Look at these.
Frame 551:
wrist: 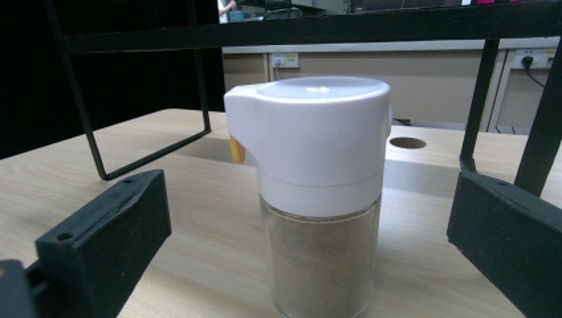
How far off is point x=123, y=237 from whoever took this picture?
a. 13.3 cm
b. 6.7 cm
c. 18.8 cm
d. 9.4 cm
b.
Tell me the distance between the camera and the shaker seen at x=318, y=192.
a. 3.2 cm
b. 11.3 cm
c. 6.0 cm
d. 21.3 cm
b.
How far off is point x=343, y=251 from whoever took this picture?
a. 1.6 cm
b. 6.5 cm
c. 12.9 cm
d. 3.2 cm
c.
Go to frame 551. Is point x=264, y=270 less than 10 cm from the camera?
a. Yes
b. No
b.
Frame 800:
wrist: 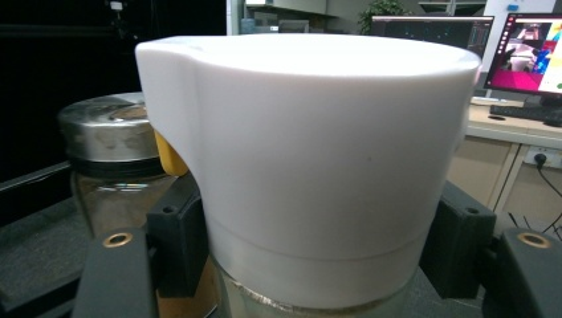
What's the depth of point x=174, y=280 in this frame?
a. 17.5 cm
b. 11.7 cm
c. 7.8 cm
c.
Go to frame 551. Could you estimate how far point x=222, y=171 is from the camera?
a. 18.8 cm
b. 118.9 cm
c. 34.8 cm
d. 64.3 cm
c.
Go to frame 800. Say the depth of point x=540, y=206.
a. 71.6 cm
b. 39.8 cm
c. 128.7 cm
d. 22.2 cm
c.
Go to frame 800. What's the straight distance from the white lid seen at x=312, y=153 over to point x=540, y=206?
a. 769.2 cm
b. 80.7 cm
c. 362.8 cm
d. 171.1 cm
d.
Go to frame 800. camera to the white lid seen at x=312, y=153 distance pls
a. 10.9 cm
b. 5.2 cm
b.
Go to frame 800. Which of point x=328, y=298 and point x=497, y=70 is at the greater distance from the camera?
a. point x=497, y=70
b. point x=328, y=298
a.
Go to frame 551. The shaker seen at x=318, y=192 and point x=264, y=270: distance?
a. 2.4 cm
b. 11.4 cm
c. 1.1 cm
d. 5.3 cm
b.
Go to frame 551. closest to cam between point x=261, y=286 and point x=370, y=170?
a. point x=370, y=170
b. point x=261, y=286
a.
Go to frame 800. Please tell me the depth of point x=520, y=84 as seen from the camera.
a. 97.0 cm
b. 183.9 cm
b.
